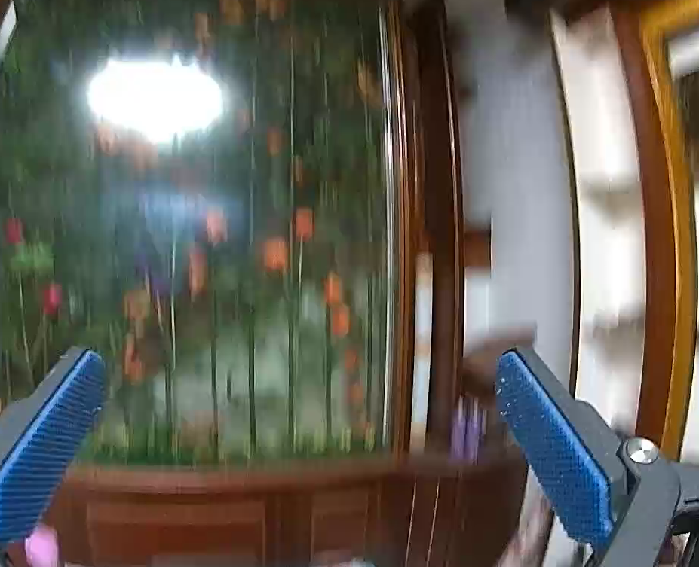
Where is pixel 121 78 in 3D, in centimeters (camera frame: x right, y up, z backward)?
(-82.4, 73.4, -142.1)

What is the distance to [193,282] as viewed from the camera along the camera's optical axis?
1565 millimetres

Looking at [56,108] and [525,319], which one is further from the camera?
[525,319]

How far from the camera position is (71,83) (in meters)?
1.348

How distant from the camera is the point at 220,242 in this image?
159.8 cm

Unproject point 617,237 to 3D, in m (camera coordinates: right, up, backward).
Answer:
(0.967, 0.132, -1.467)

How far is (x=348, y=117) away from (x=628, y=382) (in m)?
1.484

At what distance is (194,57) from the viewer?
1.526 metres

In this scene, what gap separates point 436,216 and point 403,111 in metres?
0.481

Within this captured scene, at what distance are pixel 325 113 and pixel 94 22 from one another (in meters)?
1.002

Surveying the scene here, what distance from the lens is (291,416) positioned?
1750 millimetres

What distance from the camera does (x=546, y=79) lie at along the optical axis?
183.4cm

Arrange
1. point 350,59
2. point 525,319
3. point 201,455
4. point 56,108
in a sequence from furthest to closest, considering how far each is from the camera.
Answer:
point 525,319
point 350,59
point 201,455
point 56,108

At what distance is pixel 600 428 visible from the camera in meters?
0.079

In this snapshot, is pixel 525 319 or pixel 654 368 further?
pixel 525 319

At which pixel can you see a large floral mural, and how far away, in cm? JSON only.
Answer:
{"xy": [183, 214], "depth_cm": 153.9}

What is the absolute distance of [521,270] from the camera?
205.7 cm

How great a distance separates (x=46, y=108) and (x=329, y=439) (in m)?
1.663
